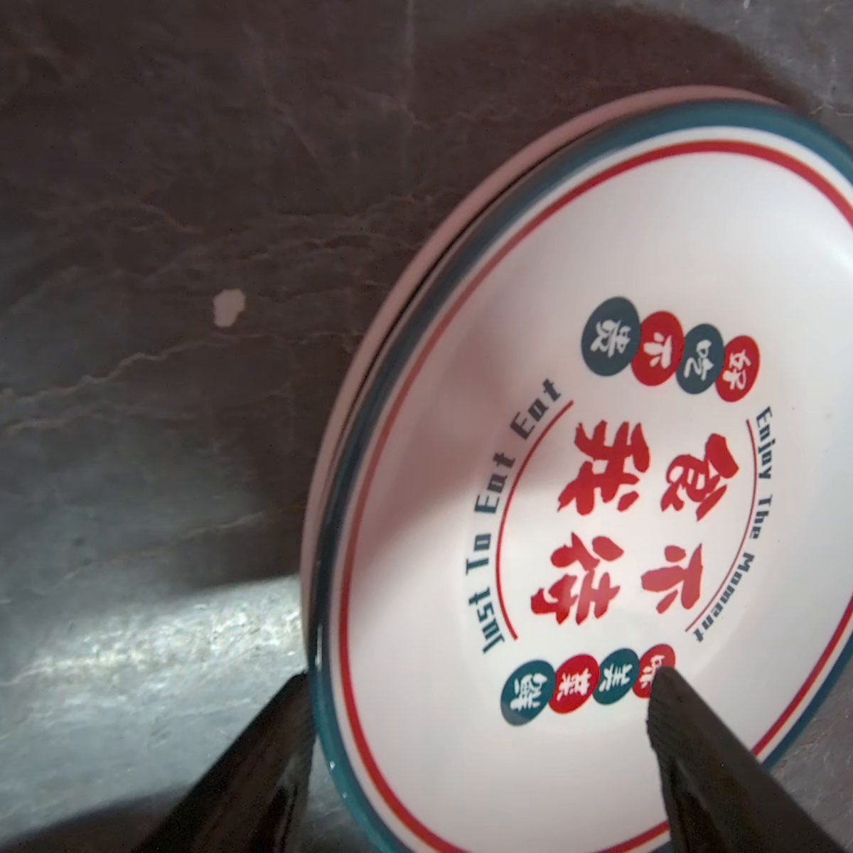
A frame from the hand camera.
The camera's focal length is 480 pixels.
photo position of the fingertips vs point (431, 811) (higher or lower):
higher
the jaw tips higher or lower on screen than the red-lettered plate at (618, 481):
lower
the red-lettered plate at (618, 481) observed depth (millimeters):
135
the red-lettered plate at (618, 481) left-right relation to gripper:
right
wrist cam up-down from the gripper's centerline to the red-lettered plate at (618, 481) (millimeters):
up 14
